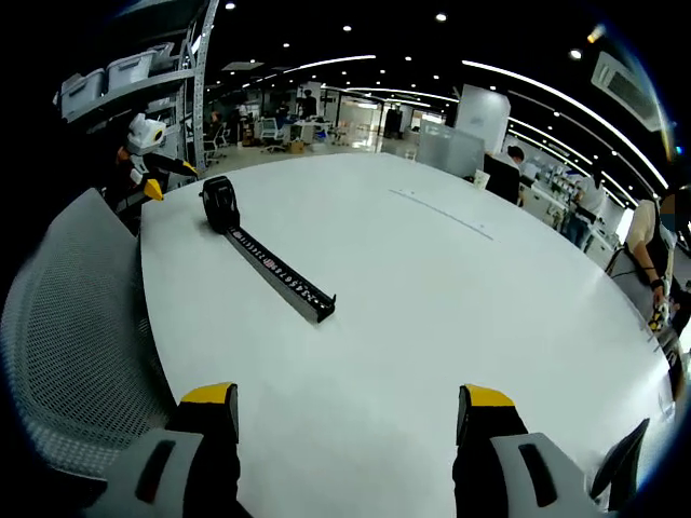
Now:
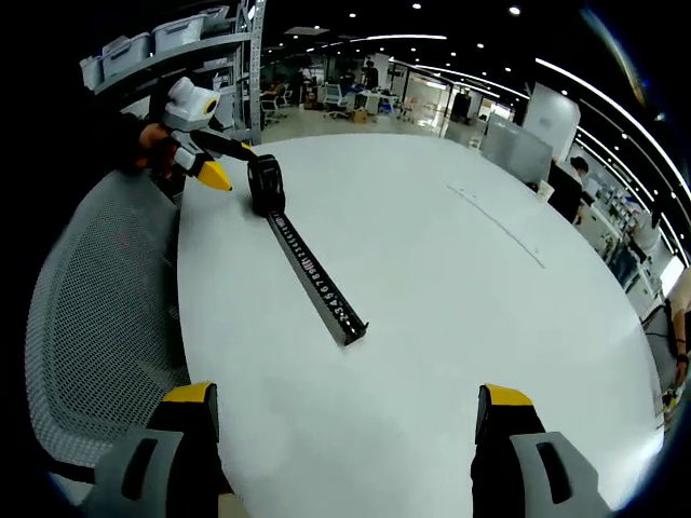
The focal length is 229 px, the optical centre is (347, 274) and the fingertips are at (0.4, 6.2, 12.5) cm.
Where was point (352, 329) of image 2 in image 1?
[322, 306]
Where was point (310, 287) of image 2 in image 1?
[275, 280]
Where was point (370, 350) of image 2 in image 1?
[342, 323]
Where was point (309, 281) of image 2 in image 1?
[273, 275]
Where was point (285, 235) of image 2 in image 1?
[244, 244]
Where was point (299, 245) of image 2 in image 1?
[259, 249]
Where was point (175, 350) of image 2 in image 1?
[149, 358]
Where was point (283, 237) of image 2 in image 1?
[242, 246]
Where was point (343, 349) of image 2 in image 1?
[316, 325]
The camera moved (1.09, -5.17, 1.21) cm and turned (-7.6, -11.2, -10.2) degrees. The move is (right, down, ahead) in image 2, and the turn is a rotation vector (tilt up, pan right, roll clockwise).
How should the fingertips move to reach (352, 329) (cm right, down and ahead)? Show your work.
In image 1: (322, 306)
Lens distortion: small
Corrected for the turn = (322, 306) rotated by (7.6, 11.2, 10.2) degrees = (364, 275)
Parallax in y = 275 − 329 = -54 px
Pixels from centre = 275 − 274 = 1 px
Depth = (focal length × move down − pixels from centre × move ahead) ÷ parallax = (229 × (-5.17) − 1 × 1.21) ÷ (-54) = (-1183.93 − 1.21) ÷ (-54) = -1185.14 ÷ (-54) = 21.9 cm
Right of the camera = (x − centre x) × depth ÷ focal length = (352 − 347) × 21.9 ÷ 229 = 0.5 cm
Down from the camera = (y − centre y) × depth ÷ focal length = (329 − 274) × 21.9 ÷ 229 = 5.3 cm
From the fingertips = (right, down, depth) − fingertips = (0.5, 5.3, 21.9) − (0.4, 6.2, 12.5) = (0.1, -0.9, 9.4) cm
Between the fingers? no
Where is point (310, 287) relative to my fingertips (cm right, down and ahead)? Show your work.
In image 1: (275, 280)
Lens distortion: small
Corrected for the turn = (275, 280) rotated by (7.6, 11.2, 10.2) degrees = (324, 241)
Parallax in y = 241 − 287 = -46 px
Pixels from centre = 241 − 274 = -33 px
Depth = (focal length × move down − pixels from centre × move ahead) ÷ parallax = (229 × (-5.17) − (-33) × 1.21) ÷ (-46) = (-1183.93 − (-39.93)) ÷ (-46) = -1144 ÷ (-46) = 24.9 cm
Right of the camera = (x − centre x) × depth ÷ focal length = (310 − 347) × 24.9 ÷ 229 = -4.0 cm
Down from the camera = (y − centre y) × depth ÷ focal length = (287 − 274) × 24.9 ÷ 229 = 1.4 cm
From the fingertips = (right, down, depth) − fingertips = (-4.0, 1.4, 24.9) − (0.4, 6.2, 12.5) = (-4.4, -4.8, 12.4) cm
Between the fingers? no
